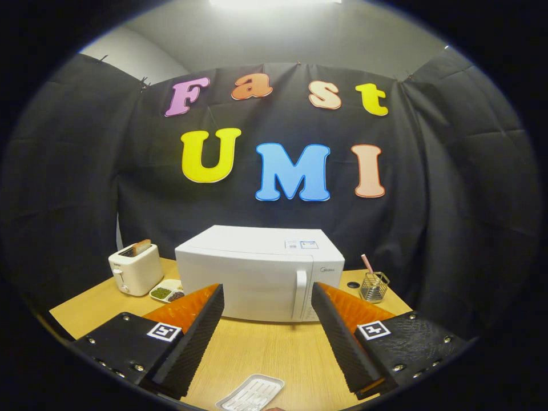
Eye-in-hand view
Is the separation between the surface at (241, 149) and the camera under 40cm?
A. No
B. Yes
A
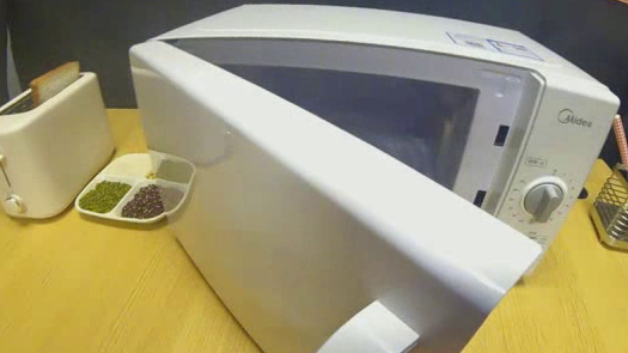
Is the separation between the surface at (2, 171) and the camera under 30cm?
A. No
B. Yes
A
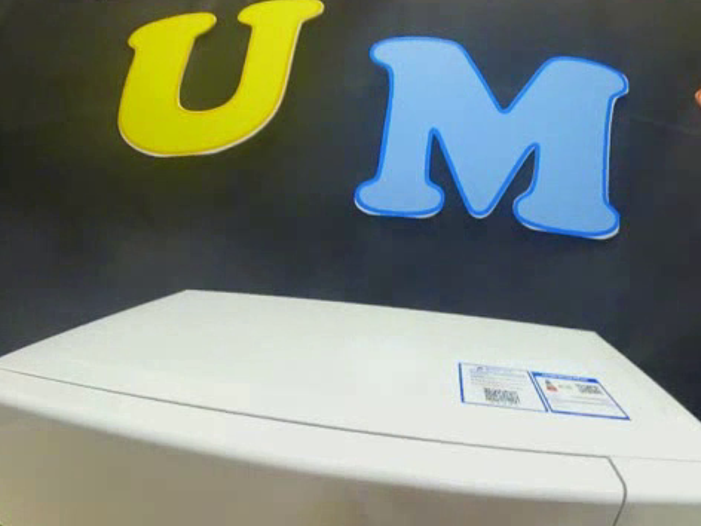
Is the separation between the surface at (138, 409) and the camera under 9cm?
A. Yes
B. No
B
